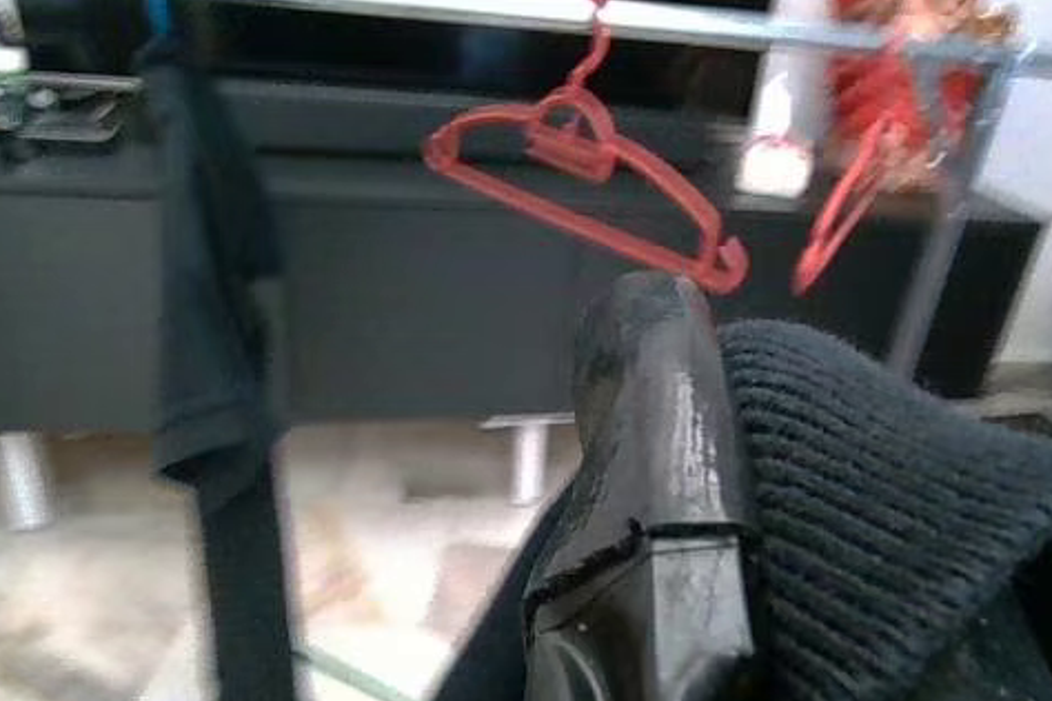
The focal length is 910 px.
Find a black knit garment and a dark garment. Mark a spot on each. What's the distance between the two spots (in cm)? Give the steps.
Black knit garment: pixel (908, 511), depth ≈ 6.5 cm
Dark garment: pixel (218, 429), depth ≈ 66.3 cm
Gap in the image plane ≈ 31.3 cm
Depth gap = 66.3 − 6.5 = 59.8 cm
Total distance = √(gap in the image plane² + depth gap²) = √(31.3² + 59.8²) = 67.5 cm
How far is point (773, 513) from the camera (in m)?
0.07
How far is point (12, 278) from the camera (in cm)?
105.7
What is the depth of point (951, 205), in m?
0.85
